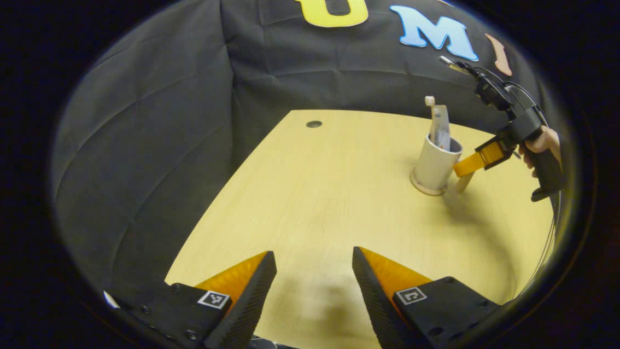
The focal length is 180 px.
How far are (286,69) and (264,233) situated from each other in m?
0.833

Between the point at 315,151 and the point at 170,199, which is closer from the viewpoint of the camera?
the point at 315,151

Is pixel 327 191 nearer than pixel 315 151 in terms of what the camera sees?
Yes

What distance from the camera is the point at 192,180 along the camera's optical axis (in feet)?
2.206

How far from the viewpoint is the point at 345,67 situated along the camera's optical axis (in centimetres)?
65.2

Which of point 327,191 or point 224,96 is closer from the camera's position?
point 327,191

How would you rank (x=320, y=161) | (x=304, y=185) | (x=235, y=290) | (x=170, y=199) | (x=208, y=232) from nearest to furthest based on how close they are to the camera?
1. (x=235, y=290)
2. (x=208, y=232)
3. (x=304, y=185)
4. (x=320, y=161)
5. (x=170, y=199)

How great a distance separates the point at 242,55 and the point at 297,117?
1.910ft

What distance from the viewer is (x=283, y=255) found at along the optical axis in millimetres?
245

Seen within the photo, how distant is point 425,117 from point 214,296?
0.959 metres

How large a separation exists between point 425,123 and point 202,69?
102.4cm

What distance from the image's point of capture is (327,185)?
362 mm

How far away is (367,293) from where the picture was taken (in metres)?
0.090

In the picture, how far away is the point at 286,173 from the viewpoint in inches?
15.91

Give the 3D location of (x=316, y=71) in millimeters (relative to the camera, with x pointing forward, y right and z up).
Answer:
(698, 29, 557)

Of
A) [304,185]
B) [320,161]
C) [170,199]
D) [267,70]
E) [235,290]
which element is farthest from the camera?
[267,70]

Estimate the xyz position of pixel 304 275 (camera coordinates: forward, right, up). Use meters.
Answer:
(0.215, -0.008, -0.167)

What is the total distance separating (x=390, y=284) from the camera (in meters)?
0.080

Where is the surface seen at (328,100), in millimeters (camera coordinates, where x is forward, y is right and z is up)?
(777, 91, 406)

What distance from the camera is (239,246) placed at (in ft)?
0.849

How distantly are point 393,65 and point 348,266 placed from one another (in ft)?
2.833

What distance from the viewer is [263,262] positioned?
12.0cm

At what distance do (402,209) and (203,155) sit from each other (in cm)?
82.3
